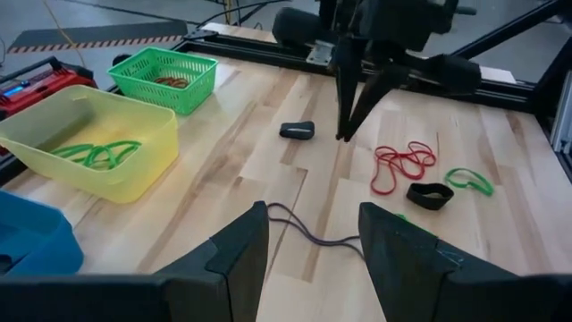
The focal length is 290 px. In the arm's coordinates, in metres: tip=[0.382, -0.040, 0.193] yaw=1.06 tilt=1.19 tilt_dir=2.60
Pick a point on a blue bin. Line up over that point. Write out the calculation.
Blue bin: at (40, 250)
Going straight down, the gripper lands: below the picture
Gap right in the picture ≈ -0.207 m
Gap up in the picture ≈ 0.060 m
Picture right, in the arm's axes = (cos(yaw), sin(yaw)) = (cos(1.06), sin(1.06)) = (0.489, 0.872)
Picture up, in the arm's axes = (-sin(yaw), cos(yaw)) = (-0.872, 0.489)
Move = gap right × picture right + gap up × picture up = -0.207 × (0.489, 0.872) + 0.060 × (-0.872, 0.489) = (-0.154, -0.151) m
New position = tip + move = (0.382, -0.040) + (-0.154, -0.151) = (0.228, -0.191) m
Distance to move = √((-0.154)² + (-0.151)²) = 0.216 m
Already lined up (within 0.02 m)? 0.216 ≥ 0.02, so no
